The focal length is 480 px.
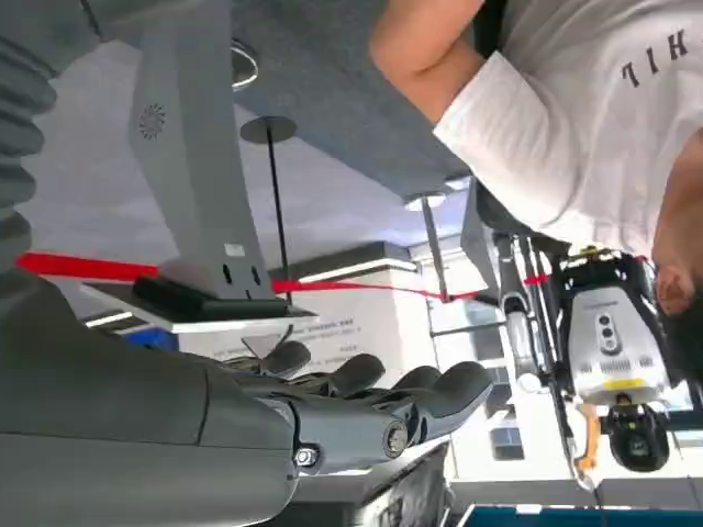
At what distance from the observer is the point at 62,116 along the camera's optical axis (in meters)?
1.963

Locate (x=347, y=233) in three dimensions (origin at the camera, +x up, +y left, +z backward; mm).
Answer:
(302, 40, -4778)

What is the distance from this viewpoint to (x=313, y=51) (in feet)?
5.967

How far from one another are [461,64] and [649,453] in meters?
1.613

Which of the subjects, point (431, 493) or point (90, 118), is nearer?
point (90, 118)

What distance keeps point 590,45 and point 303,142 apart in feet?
6.934

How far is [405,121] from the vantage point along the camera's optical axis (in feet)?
8.384

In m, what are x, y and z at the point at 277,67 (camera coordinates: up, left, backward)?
(0.779, 0.295, -1.884)

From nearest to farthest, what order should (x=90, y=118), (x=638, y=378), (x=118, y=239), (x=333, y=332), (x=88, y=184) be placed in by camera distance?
1. (x=638, y=378)
2. (x=90, y=118)
3. (x=88, y=184)
4. (x=118, y=239)
5. (x=333, y=332)

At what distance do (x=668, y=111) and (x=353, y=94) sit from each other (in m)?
1.736

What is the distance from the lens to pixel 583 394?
1.582 meters

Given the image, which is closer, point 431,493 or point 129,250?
point 431,493

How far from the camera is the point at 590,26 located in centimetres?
60.3

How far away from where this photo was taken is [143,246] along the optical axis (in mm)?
4073

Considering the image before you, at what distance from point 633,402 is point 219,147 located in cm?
147.7

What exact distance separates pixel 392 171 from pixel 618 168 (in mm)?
2737

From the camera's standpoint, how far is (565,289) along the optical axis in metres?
1.712

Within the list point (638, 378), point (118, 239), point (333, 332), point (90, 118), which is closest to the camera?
point (638, 378)

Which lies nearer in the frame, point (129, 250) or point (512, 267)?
point (512, 267)

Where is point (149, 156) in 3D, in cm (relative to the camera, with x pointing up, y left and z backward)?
(25.9, 48.8, -114.2)

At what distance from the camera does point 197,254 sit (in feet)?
3.420

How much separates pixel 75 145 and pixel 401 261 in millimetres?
3914

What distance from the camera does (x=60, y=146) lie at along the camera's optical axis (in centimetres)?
220.3
